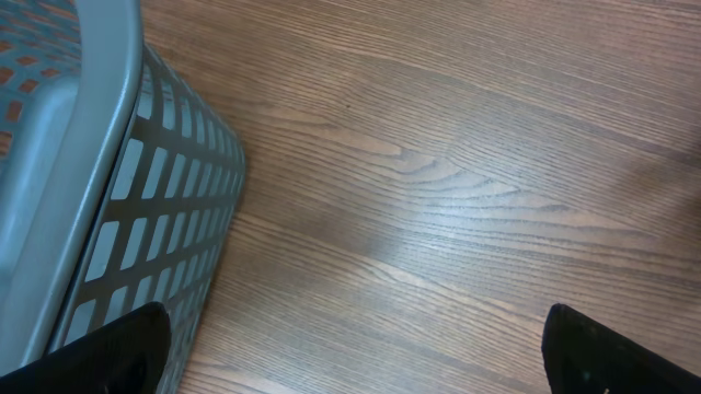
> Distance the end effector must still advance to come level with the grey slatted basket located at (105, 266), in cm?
Approximately 6.1 cm.
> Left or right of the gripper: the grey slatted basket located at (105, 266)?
Left.
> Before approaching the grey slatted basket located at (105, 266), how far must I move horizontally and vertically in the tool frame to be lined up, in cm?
Left 11.4 cm, then down 2.8 cm.
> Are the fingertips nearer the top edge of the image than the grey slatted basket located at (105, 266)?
No.
